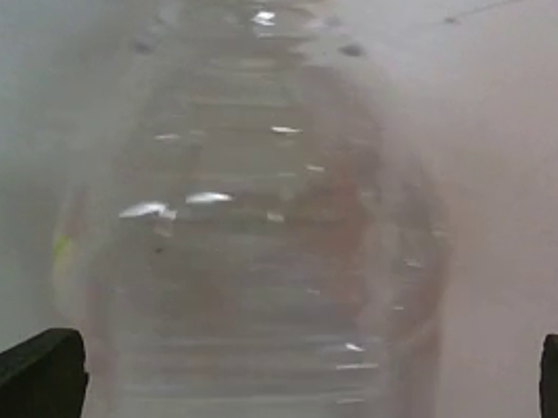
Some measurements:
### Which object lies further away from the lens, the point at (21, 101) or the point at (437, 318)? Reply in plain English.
The point at (437, 318) is deeper.

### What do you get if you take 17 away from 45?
28

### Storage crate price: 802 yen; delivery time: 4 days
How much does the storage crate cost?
802 yen

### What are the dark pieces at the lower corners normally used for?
Gripping and holding objects

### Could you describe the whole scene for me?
A clear, ridged container lies on a pale, plain surface, with bright glints of light along it. Two dark gripper fingers poke in at the lower left and right edges. The picture is rather blurry and low in contrast.

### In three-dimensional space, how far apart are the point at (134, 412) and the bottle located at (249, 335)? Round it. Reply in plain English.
Around 4 cm.

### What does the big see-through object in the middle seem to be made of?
It seems to be made of clear plastic.

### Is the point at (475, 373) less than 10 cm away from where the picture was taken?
no

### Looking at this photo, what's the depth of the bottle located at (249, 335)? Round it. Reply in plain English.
Depth: 24 cm.

